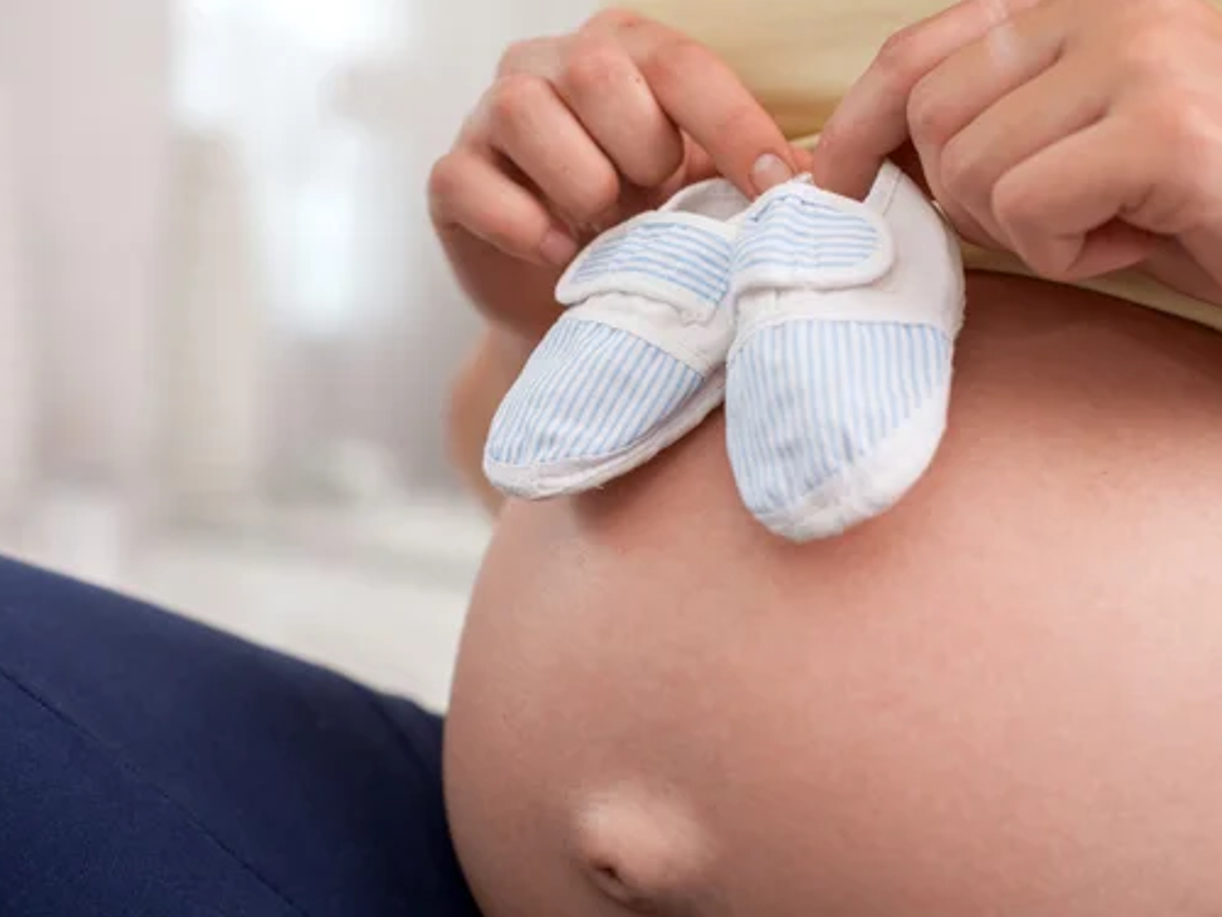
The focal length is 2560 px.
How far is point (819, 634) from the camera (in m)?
0.591
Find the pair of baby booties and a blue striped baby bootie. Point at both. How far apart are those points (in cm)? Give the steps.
Pair of baby booties: pixel (753, 346), depth ≈ 59.0 cm
Blue striped baby bootie: pixel (841, 350), depth ≈ 57.9 cm
Difference in the image plane ≈ 2.0 cm
Depth difference = 59.0 - 57.9 = 1.1 cm
Total distance = √(difference in the image plane² + depth difference²) = √(2.0² + 1.1²) = 2.3 cm
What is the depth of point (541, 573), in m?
0.650
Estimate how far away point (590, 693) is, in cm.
62.0
